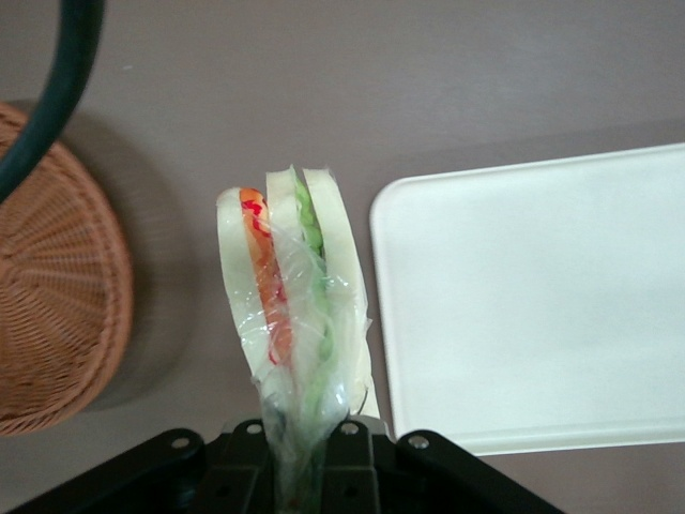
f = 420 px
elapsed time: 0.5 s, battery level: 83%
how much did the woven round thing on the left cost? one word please unknown
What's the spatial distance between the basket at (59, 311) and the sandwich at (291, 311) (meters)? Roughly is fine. 0.34 m
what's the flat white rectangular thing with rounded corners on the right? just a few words a white tray
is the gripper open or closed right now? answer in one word closed
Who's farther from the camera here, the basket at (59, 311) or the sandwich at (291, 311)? The basket
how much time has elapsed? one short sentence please 0.5 s has elapsed.
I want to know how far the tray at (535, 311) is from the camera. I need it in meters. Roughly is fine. 0.37 m
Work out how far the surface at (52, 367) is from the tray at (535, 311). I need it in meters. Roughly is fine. 0.45 m
